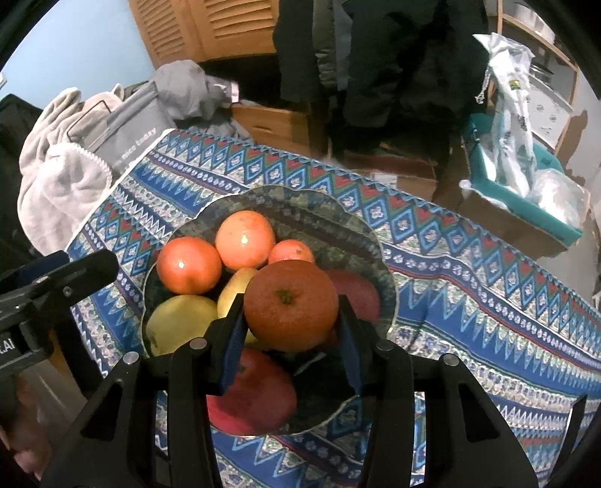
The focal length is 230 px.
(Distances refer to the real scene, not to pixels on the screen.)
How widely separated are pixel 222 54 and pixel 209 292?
2.470ft

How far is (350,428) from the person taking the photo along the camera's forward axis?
14.5cm

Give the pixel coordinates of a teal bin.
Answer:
[526,202]

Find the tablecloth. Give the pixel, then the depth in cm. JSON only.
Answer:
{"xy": [469, 293], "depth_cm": 17.2}

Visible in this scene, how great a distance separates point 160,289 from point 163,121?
0.415 metres

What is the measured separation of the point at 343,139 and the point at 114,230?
67.7 cm

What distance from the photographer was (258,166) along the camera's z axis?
0.318 meters

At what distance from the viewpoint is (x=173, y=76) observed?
0.510 meters

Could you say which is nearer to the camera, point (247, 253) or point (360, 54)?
point (247, 253)

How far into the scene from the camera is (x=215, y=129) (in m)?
0.710

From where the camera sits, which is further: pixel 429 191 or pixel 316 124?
pixel 316 124

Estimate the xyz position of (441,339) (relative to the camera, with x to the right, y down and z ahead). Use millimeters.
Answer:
(133, 85, 159)

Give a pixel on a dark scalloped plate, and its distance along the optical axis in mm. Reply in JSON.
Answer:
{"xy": [353, 229], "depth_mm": 218}

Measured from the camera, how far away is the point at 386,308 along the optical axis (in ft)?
0.548

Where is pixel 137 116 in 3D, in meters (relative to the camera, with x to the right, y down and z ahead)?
(-0.326, -0.268, 0.359)

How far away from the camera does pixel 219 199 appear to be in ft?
0.826

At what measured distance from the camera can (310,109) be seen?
62.5 cm

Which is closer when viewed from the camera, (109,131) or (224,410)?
(224,410)

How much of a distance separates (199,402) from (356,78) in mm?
489

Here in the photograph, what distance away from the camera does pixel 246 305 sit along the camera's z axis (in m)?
0.098
